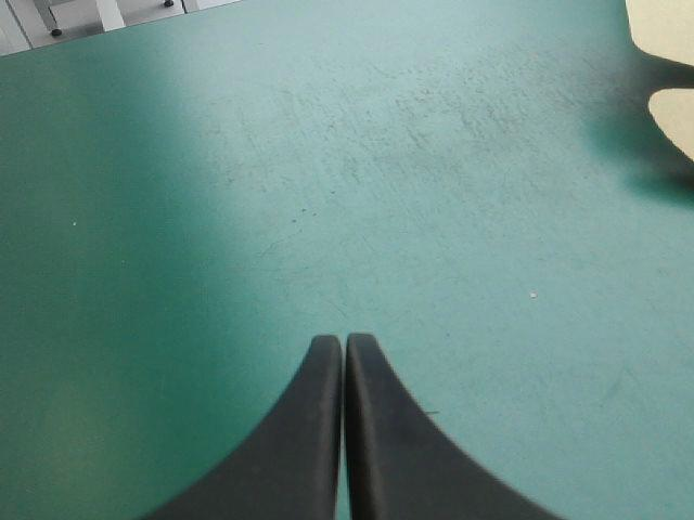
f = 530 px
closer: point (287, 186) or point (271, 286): point (271, 286)
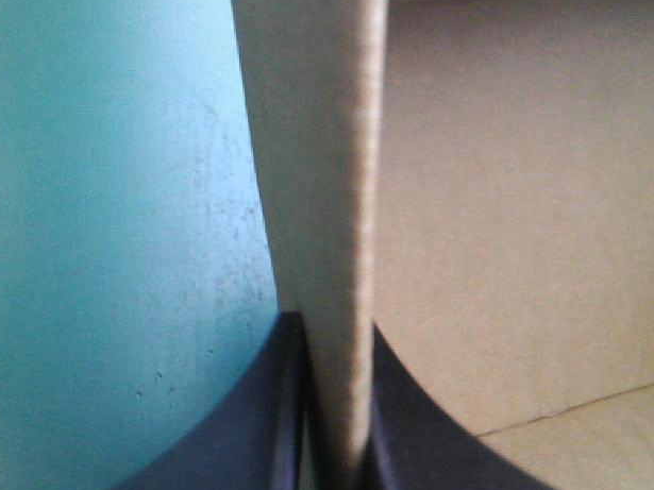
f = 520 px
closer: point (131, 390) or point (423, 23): point (423, 23)
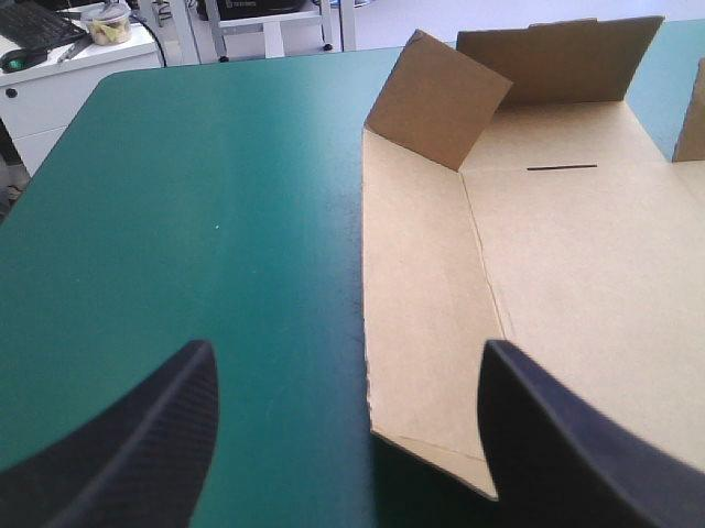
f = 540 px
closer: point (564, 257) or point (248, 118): point (564, 257)
